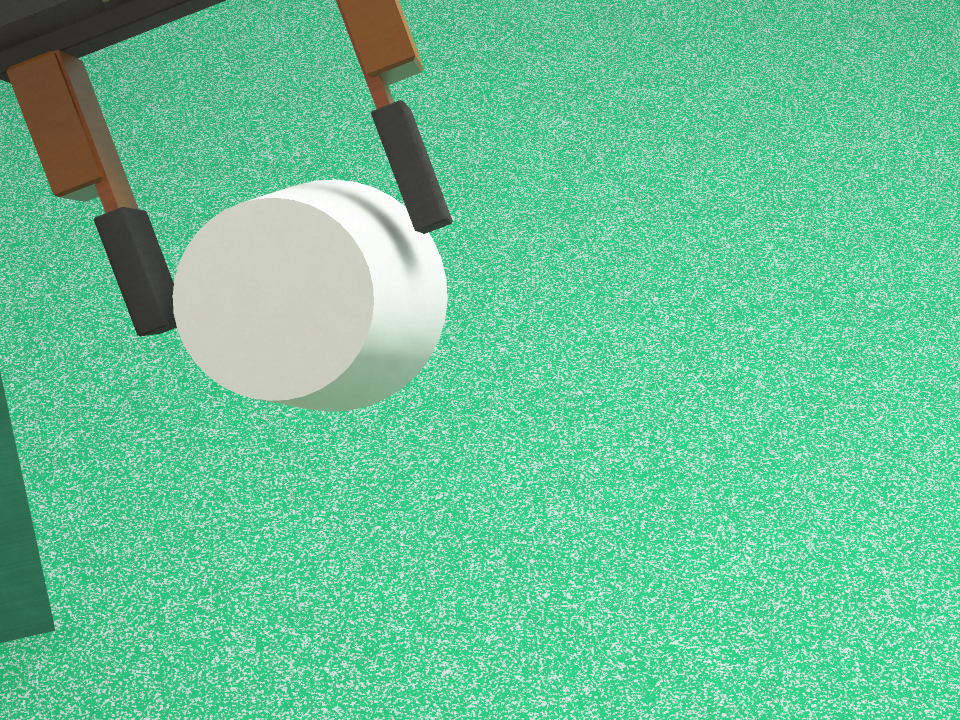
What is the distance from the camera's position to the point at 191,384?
2088 millimetres

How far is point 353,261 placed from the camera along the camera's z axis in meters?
0.400

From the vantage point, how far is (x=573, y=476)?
195.5 centimetres

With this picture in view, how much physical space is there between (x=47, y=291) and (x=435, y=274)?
185.9cm

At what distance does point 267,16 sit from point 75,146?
257.0 cm

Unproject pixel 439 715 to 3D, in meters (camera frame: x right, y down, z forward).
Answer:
(-0.041, 0.361, 1.663)

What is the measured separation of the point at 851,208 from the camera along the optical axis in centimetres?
243.9

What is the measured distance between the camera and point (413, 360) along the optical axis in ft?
1.566

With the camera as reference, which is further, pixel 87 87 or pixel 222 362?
pixel 87 87

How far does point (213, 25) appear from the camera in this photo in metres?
2.902

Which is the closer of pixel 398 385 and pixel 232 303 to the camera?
pixel 232 303

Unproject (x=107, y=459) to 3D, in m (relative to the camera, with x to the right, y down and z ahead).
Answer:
(-0.449, 0.120, 1.971)

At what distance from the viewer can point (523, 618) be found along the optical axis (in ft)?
5.808

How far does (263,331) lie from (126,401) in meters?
1.705

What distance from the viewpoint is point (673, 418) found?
80.45 inches

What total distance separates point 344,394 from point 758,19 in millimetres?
2636
